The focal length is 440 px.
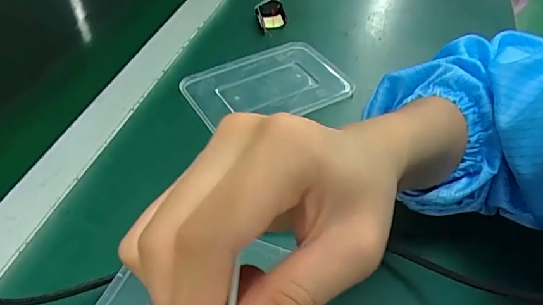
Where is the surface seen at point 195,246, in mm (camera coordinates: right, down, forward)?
(-21, 26, 122)

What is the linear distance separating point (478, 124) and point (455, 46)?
2.67 inches

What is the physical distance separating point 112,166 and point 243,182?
0.939 feet

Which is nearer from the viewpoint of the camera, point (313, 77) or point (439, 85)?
point (439, 85)

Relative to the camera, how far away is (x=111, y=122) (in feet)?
1.459

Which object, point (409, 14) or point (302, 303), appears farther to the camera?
point (409, 14)

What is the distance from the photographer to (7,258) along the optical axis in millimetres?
332

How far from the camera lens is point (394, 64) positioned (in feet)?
2.381

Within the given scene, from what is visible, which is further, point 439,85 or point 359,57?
point 359,57

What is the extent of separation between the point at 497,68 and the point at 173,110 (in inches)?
11.71

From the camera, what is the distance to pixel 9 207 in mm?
366

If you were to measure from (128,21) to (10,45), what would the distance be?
25.9cm

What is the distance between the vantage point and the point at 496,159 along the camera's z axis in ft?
0.936

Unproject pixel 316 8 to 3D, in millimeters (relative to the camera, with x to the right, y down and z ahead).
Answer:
(61, -196, 594)

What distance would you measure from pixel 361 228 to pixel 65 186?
1.023 feet

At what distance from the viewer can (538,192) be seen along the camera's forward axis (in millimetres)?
268

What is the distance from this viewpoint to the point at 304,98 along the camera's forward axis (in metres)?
0.467

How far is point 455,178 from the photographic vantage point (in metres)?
0.302

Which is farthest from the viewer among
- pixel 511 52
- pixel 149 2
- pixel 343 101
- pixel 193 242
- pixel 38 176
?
pixel 149 2

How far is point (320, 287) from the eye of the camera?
14.2cm

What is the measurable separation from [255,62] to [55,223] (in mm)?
274

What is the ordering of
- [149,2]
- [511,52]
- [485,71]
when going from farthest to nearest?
1. [149,2]
2. [511,52]
3. [485,71]

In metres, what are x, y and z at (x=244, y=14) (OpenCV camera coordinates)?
(-0.035, -0.178, 0.564)
